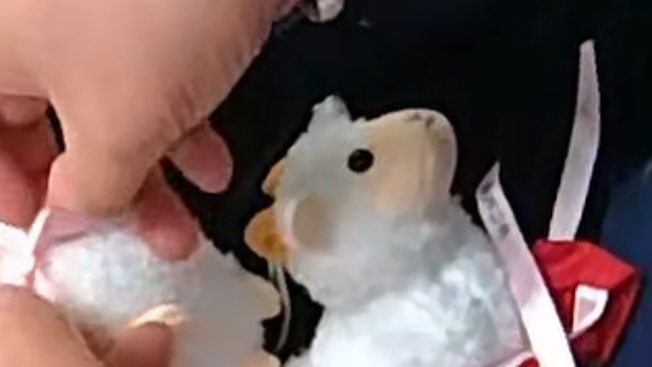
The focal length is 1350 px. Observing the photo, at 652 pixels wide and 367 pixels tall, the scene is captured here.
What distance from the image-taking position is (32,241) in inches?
15.63

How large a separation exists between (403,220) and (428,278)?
0.020 m

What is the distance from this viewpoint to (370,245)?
0.402 metres

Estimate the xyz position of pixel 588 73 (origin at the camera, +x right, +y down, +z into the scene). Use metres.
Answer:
(0.085, -0.036, 0.435)

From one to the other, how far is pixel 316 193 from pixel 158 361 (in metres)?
0.066

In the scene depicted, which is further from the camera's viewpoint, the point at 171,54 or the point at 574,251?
the point at 574,251

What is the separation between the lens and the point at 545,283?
418 mm

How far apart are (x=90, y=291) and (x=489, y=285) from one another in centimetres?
11.9

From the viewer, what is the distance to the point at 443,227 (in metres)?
0.409

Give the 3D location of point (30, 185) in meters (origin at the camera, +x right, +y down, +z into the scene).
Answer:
(-0.086, 0.000, 0.398)

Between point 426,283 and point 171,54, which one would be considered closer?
point 171,54

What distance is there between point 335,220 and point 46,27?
10.8 cm

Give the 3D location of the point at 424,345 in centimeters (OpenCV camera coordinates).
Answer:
(3.0, 4.9, 40.7)

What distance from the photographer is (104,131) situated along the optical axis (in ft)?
1.132

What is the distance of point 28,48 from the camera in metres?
0.339

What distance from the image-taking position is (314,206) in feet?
1.301

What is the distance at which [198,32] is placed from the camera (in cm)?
32.9

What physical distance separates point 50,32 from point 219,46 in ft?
0.136

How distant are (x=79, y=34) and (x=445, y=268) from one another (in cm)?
14.0

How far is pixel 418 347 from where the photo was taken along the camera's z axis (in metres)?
0.408

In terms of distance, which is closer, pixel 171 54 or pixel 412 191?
pixel 171 54
